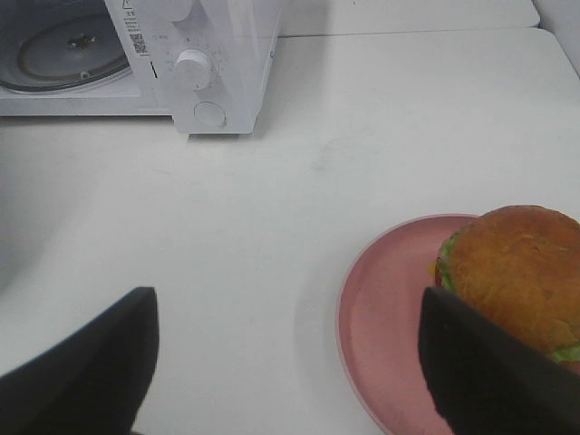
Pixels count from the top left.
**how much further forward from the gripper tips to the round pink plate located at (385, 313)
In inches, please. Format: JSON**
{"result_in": 8.4}

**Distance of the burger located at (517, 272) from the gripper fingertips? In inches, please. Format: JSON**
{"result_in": 7.2}

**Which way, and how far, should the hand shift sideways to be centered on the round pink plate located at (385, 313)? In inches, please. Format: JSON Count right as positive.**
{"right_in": 3.3}

